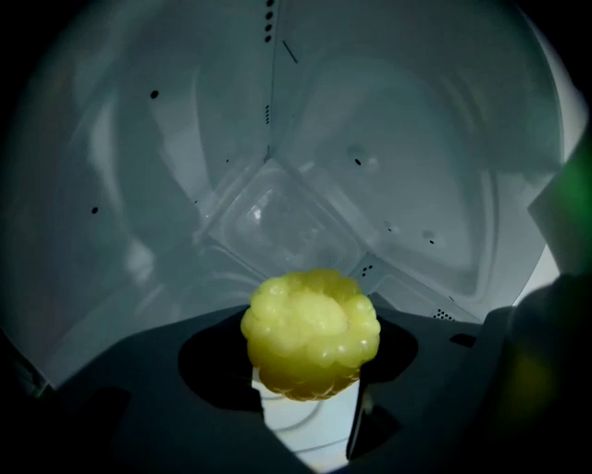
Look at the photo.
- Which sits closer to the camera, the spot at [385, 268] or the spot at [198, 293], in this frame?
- The spot at [198, 293]
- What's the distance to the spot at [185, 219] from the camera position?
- Approx. 12.8cm
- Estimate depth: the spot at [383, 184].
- Approx. 12.9cm
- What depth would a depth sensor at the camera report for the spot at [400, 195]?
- Approx. 12.2cm
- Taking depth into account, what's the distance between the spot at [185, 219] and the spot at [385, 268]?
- Approx. 31.3cm
